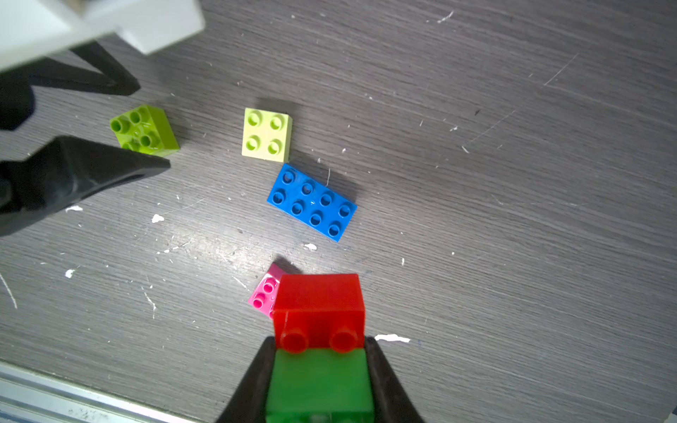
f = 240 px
Estimate the distance from the camera to the green brick at [318, 380].
[A] 0.11 m
[B] 0.03 m
[C] 0.05 m
[D] 0.07 m
D
Estimate the distance from the camera to the red brick at [318, 304].
[A] 0.12 m
[B] 0.08 m
[C] 0.19 m
B
Estimate the distance from the camera to the pale yellow-green square brick at [267, 135].
[A] 0.27 m
[B] 0.17 m
B
Estimate the distance from the camera to point [305, 320].
[A] 0.05 m
[B] 0.12 m
[C] 0.03 m
[D] 0.08 m
D
Estimate the distance from the camera to the long blue brick at [311, 203].
[A] 0.69 m
[B] 0.44 m
[C] 0.28 m
[D] 0.18 m
D
Estimate the distance from the camera to point [311, 103].
[A] 0.09 m
[B] 0.04 m
[C] 0.19 m
C
Point [605, 347] nearer to the lens than point [375, 361]?
[A] No
[B] Yes
A
How much distance lies between the red brick at [318, 304] and the green brick at [318, 380], point to point?
[A] 0.02 m
[B] 0.01 m
A
